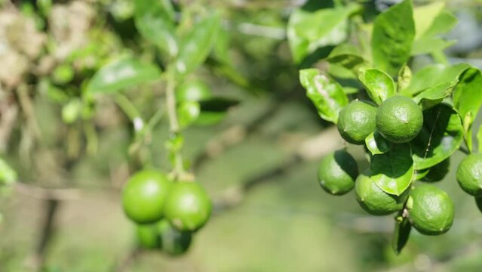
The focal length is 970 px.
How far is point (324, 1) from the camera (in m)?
0.824
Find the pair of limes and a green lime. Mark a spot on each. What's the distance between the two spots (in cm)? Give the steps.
Pair of limes: at (165, 201), depth ≈ 83.3 cm
Green lime: at (145, 196), depth ≈ 83.0 cm
Offset in the image plane ≈ 1.7 cm
Depth offset = 83.3 - 83.0 = 0.3 cm
Total distance = √(offset in the image plane² + depth offset²) = √(1.7² + 0.3²) = 1.7 cm
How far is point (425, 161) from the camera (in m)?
0.683
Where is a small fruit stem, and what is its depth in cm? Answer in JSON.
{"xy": [173, 122], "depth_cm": 84.6}
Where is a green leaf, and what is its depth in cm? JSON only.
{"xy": [122, 75], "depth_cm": 85.5}
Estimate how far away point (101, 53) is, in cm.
97.5
